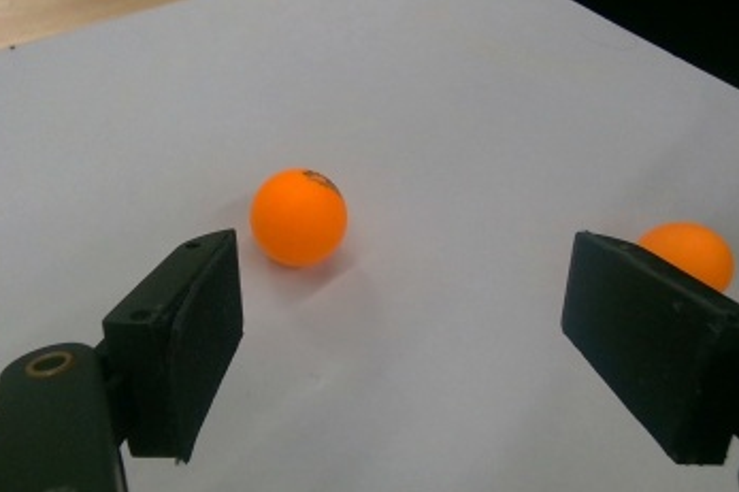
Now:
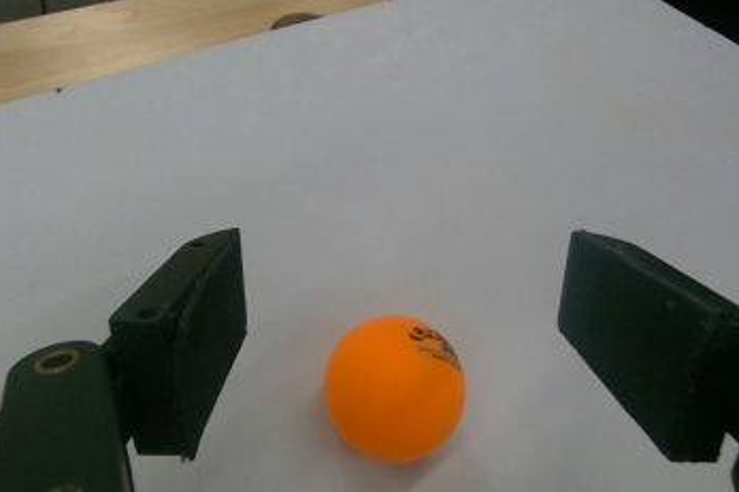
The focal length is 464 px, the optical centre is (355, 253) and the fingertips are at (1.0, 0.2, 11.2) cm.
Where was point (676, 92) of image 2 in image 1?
[519, 34]
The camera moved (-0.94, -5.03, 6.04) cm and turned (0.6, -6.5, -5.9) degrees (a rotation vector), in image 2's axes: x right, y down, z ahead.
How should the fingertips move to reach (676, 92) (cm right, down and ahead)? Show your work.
In image 1: (519, 34)
Lens distortion: small
Without the rotation = (519, 34) rotated by (-0.6, 6.5, 5.9) degrees = (603, 50)
Shift in x = 603 − 676 = -73 px
Pixels from centre = 603 − 355 = 248 px
Depth = (focal length × move right − pixels from centre × move ahead) / shift = (464 × (-0.94) − 248 × 6.04) / (-73) = (-436.16 − 1497.92) / (-73) = -1934.08 / (-73) = 26.5 cm
Right of the camera ≈ 18.5 cm
Down from the camera ≈ -9.4 cm
From the fingertips = (right, down, depth) − fingertips = (18.5, -9.4, 26.5) − (1.0, 0.2, 11.2) = (17.5, -9.6, 15.3) cm
Would the fingertips close on that exact spot? no
